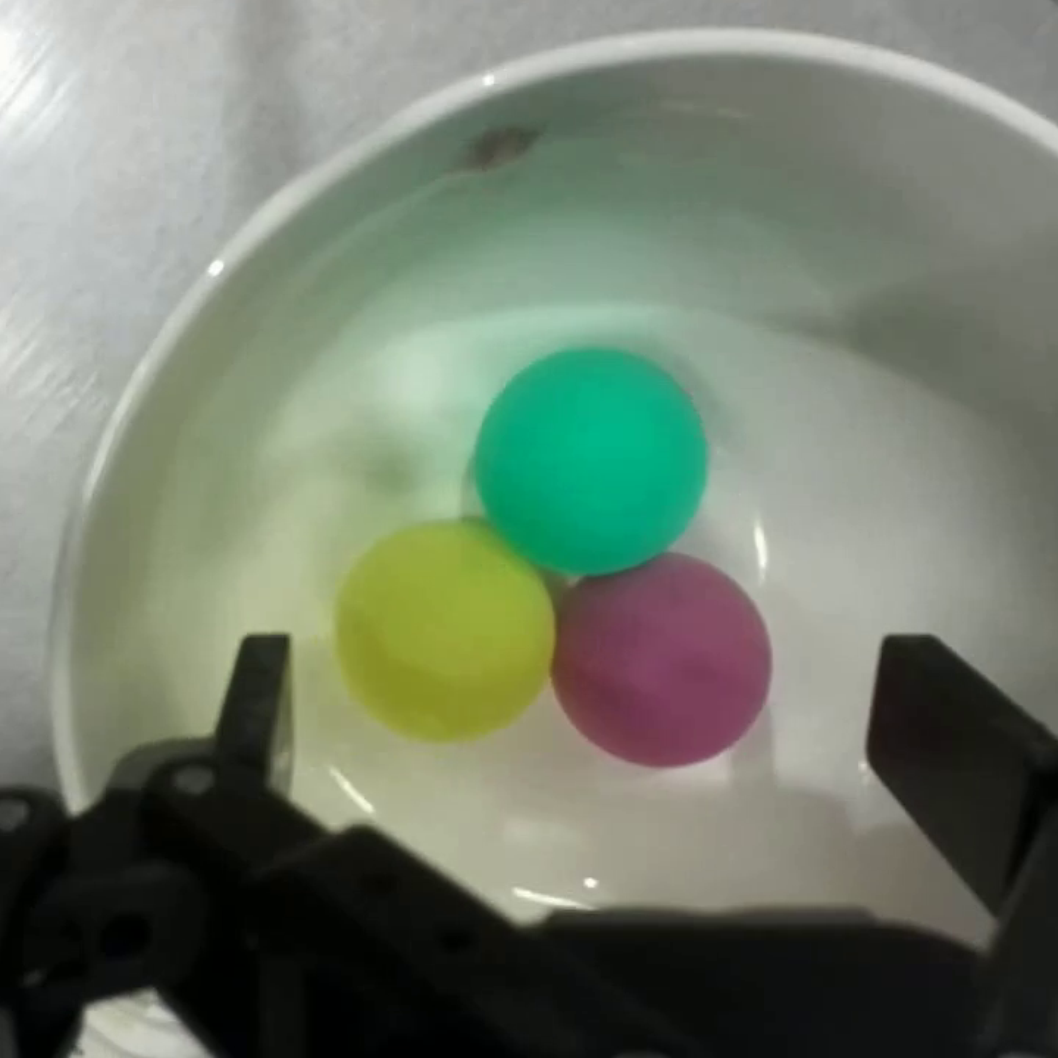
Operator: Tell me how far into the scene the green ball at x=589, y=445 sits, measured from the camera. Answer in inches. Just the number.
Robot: 6.5
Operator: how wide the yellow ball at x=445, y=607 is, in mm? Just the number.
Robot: 38
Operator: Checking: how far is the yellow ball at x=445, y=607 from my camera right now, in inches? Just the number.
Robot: 7.1
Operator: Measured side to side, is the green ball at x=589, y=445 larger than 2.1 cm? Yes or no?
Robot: Yes
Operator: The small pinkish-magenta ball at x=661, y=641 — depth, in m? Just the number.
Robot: 0.178
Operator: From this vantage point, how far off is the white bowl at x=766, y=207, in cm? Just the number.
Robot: 16.2
